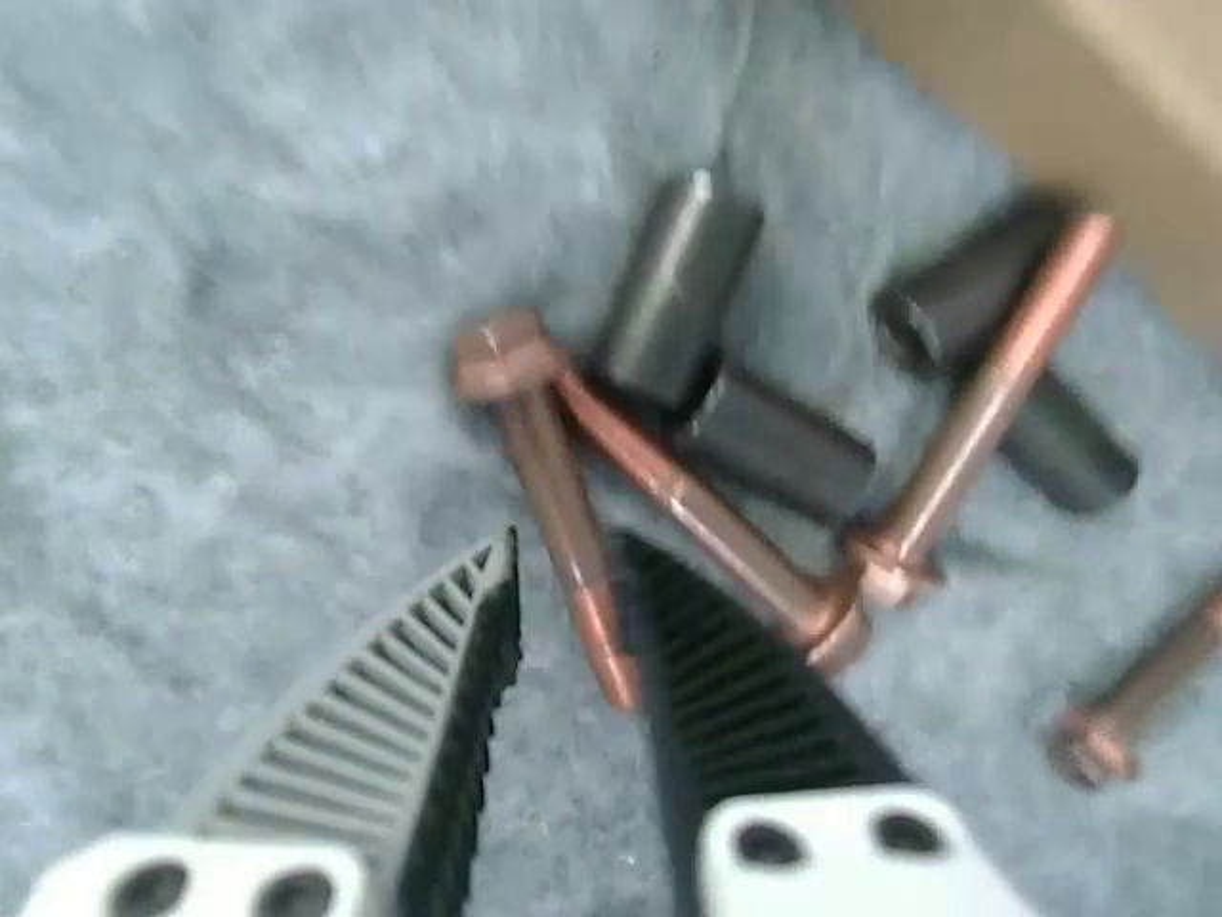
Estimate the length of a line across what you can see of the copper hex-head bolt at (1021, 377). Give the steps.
Real size ≈ 7.0 cm
Edge pixels: (867, 595), (1110, 252)
Size in the image = √((1110 - 867)² + (595 - 252)²) = 420 px
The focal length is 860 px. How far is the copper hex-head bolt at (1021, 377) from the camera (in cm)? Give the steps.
Depth = focal length · real size / size in the image = 860 · 7.0 / 420 = 14.3 cm
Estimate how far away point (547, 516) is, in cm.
13.7
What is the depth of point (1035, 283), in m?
0.145
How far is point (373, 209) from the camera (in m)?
0.127
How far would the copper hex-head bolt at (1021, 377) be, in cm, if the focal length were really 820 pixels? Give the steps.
Depth = focal length · real size / size in the image = 820 · 7.0 / 420 = 13.7 cm
